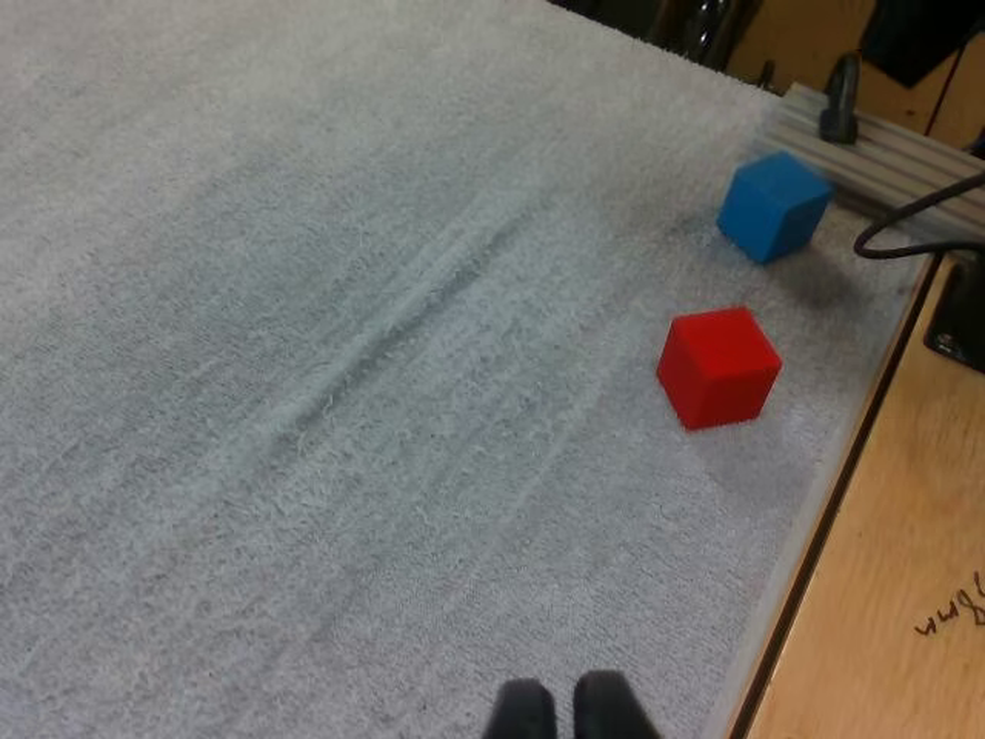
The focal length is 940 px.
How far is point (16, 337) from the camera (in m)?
0.43
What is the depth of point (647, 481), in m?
0.43
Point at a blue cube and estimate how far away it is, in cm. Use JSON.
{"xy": [774, 207], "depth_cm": 51.1}
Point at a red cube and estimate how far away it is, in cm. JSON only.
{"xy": [719, 364], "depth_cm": 42.8}
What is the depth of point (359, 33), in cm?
61.8
